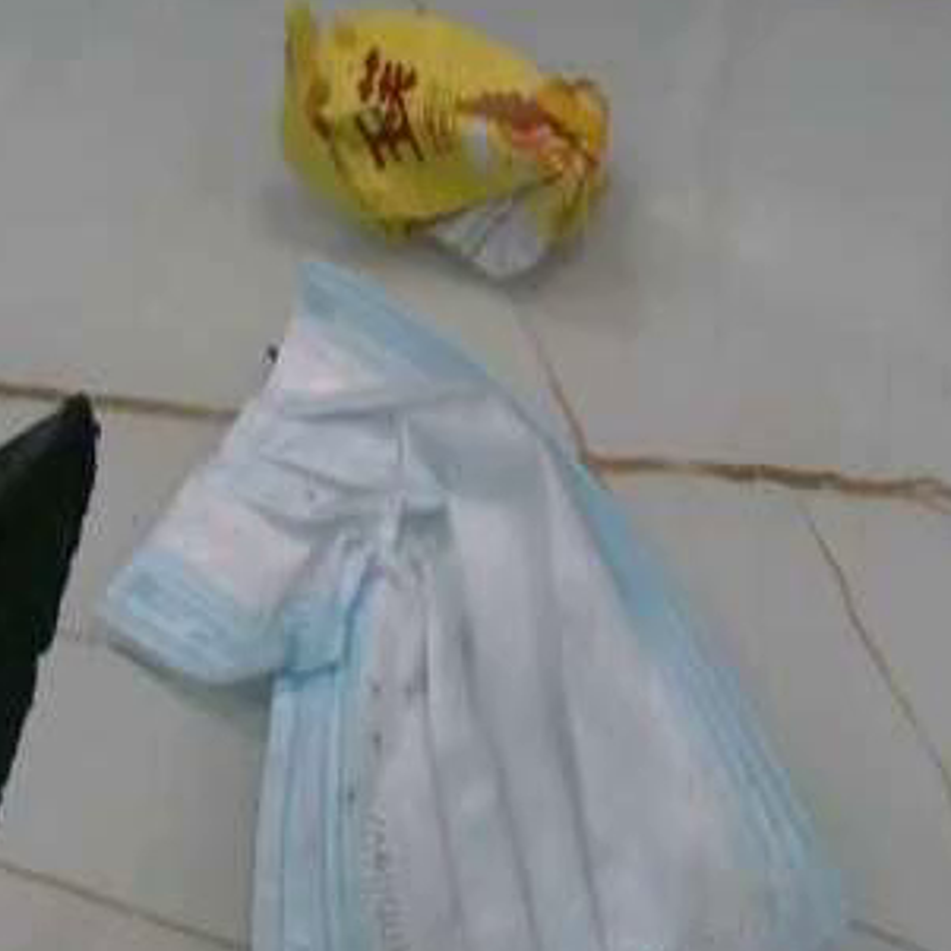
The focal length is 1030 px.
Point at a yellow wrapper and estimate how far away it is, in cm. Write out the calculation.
Location: (431, 131)
Edge pixels: (286, 73), (593, 198)
Apparent span = √((593 - 286)² + (198 - 73)²) = 331 px
True span ≈ 8.7 cm
Distance = focal length · true span / apparent span = 1030 · 8.7 / 331 = 27.1 cm
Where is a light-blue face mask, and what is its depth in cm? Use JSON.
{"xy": [538, 841], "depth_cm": 18.1}
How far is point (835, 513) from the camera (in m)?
0.228
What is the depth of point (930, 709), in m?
0.196
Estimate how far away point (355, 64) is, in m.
0.291
